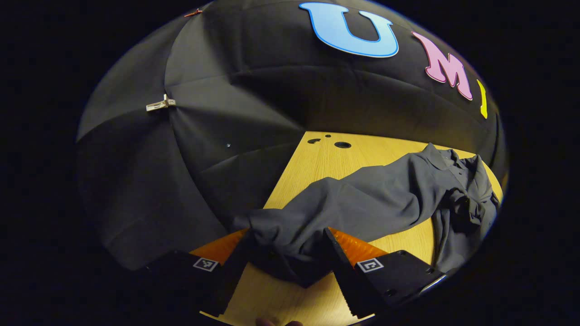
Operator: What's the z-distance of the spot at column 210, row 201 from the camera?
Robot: 0.469 meters.
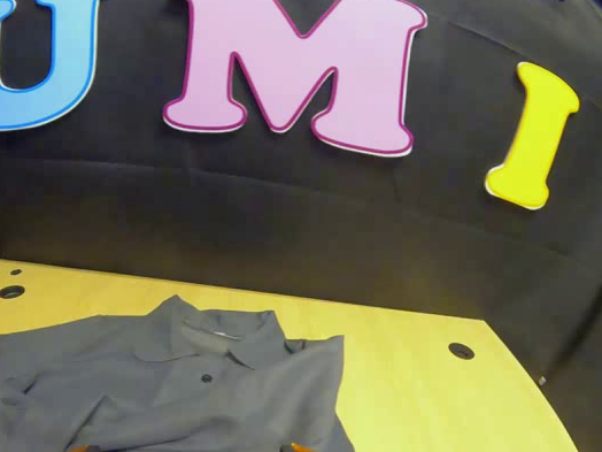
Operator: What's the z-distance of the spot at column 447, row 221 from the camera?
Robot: 0.625 meters.
